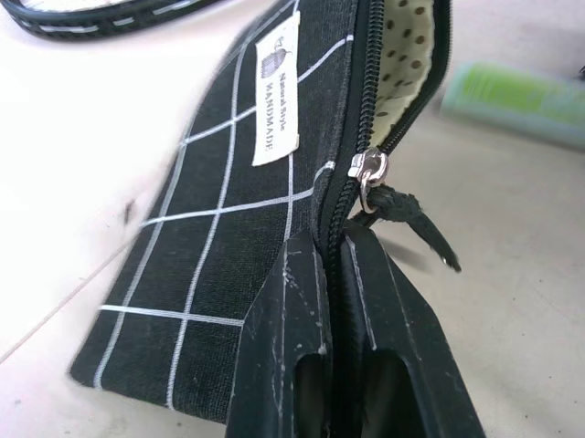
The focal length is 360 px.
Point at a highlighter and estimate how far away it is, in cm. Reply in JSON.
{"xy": [521, 96], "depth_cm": 17.2}
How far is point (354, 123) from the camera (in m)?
0.088
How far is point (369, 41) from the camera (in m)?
0.096
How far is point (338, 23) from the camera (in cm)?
11.1
